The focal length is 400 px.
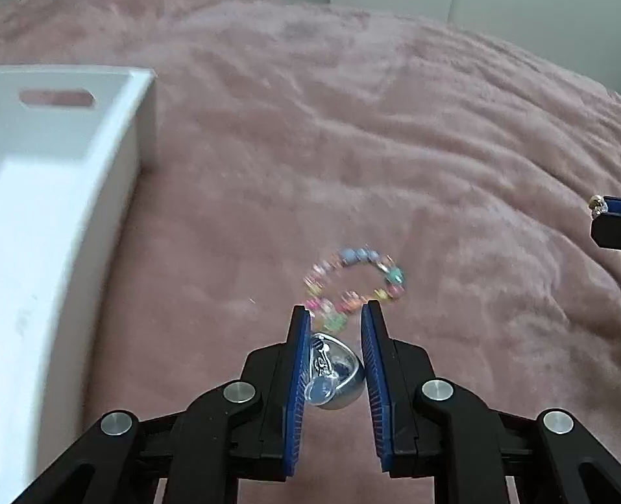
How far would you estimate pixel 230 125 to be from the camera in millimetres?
376

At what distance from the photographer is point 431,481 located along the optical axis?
0.622 ft

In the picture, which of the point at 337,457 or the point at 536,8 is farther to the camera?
the point at 536,8

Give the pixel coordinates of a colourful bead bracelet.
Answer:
(358, 282)

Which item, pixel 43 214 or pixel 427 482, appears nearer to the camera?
pixel 427 482

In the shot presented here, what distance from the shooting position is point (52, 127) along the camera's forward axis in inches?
11.20

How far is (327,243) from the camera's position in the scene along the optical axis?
0.295m

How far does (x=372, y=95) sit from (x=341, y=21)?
26.1 centimetres

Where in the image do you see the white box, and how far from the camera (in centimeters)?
(141, 133), 29.8 centimeters

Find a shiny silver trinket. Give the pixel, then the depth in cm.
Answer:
(333, 376), 11.5 cm

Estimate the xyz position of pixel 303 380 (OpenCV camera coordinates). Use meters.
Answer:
(-0.002, 0.031, 0.093)

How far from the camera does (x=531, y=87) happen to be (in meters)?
0.478

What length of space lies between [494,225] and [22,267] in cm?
38.5

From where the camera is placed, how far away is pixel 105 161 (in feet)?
0.655

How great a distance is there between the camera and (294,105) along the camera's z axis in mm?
415

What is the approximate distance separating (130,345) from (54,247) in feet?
0.297

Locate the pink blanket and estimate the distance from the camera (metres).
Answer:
(390, 107), 0.427 metres

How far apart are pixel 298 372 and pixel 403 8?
1.268m

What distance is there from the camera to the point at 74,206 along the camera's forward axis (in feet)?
0.585

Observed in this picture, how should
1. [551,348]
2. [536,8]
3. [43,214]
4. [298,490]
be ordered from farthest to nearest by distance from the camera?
[536,8] → [43,214] → [551,348] → [298,490]

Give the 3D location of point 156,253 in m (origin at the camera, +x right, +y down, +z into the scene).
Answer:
(-0.112, 0.003, 0.275)
